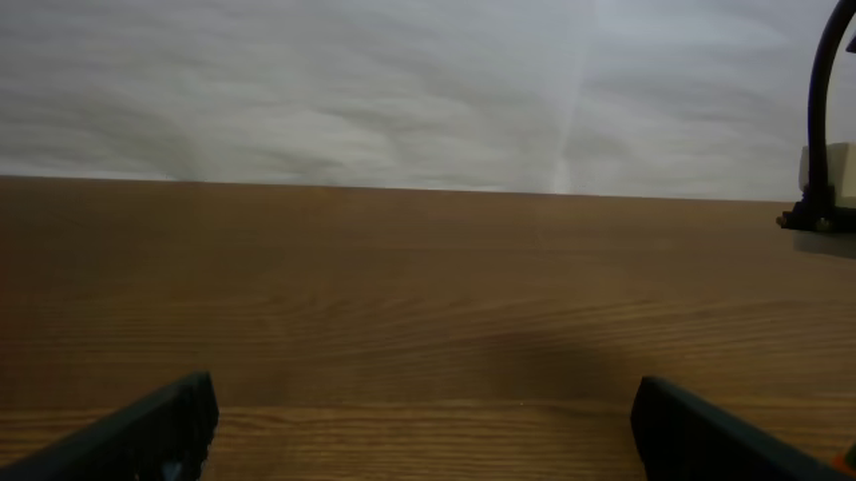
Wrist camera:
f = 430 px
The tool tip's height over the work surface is 175 millimetres.
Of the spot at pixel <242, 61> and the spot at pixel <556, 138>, the spot at pixel <556, 138> is lower.
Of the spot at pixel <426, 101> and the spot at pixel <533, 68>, the spot at pixel <533, 68> is higher.
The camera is 255 millimetres above the work surface.
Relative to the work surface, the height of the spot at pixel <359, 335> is 0 millimetres.
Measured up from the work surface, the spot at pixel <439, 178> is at 15 millimetres.
